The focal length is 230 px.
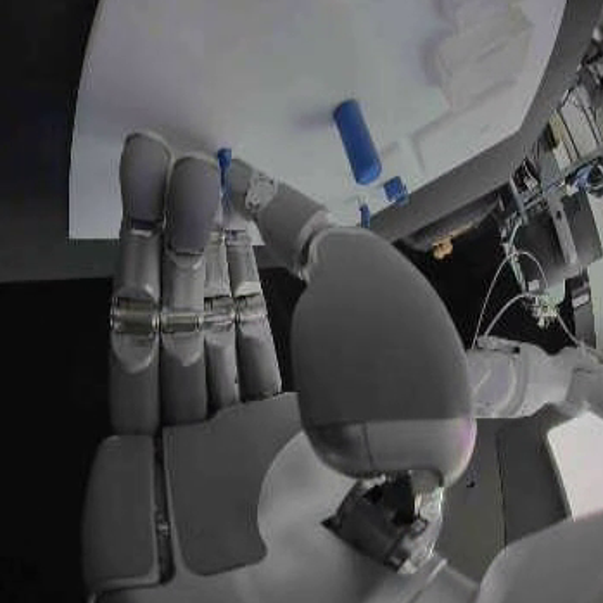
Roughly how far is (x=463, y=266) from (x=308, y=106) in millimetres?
3406

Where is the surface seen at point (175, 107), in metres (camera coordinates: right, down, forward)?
(-0.060, -0.073, 0.084)

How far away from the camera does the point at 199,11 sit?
5.0 cm

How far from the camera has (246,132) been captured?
119 mm

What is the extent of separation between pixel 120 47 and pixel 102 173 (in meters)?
0.071

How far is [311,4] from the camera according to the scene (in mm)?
62

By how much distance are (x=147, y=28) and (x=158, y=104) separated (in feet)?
0.110

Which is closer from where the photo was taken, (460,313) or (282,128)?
(282,128)

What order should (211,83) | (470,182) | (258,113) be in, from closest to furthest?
1. (211,83)
2. (258,113)
3. (470,182)

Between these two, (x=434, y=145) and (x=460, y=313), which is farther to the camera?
(x=460, y=313)

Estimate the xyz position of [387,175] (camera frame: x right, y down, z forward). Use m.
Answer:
(0.100, -0.111, 0.236)

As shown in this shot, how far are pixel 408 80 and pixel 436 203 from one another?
1.382ft

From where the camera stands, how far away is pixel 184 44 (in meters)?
0.059

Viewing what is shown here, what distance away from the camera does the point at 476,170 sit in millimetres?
334

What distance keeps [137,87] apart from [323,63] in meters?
0.091

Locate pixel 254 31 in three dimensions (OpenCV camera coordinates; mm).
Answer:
(-17, -87, 66)

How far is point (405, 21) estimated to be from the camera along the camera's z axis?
0.075 m

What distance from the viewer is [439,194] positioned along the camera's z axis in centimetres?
40.5

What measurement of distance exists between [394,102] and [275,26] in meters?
0.104

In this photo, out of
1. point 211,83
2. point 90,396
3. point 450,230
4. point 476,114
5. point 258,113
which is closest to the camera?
point 211,83

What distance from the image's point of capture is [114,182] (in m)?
0.106

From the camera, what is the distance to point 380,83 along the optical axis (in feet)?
0.373

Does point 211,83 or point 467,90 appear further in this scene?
point 467,90
